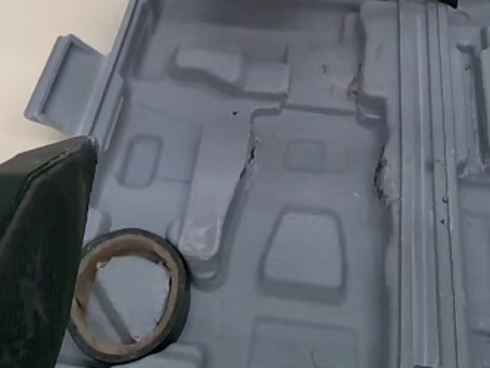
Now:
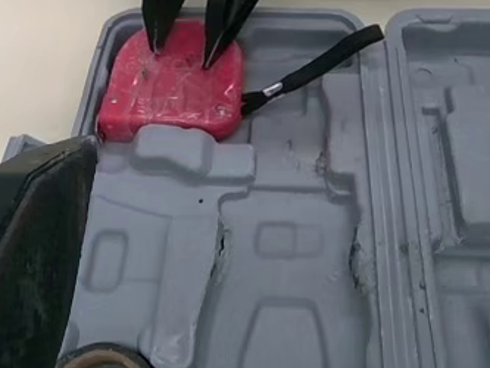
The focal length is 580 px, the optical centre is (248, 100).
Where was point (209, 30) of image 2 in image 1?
moved
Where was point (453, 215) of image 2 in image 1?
[479, 144]
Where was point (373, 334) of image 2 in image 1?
[393, 244]
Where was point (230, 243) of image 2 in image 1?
[260, 154]
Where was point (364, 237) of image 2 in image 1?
[391, 154]
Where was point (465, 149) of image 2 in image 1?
out of view
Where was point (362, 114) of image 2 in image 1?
[398, 44]
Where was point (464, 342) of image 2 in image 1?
[480, 259]
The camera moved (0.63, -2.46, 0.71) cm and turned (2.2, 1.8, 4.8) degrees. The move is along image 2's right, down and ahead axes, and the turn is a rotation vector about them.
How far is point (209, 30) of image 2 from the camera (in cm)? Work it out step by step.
Same point in image 1: it moved, so can't triangulate
Depth by eye ≈ 23.9 cm
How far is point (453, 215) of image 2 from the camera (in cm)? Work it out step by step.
Same point in image 1: (479, 144)
Lens distortion: small
Without the rotation = (479, 144) rotated by (-2.2, -1.8, -4.8) degrees = (463, 147)
Shift in y = 147 - 215 = -68 px
Pixels from centre = 147 - 100 = 47 px
Depth = (focal length × move down - pixels from centre × move ahead) / shift = (580 × (-2.46) - 47 × 0.71) / (-68) = (-1426.8 - 33.37) / (-68) = -1460.17 / (-68) = 21.5 cm
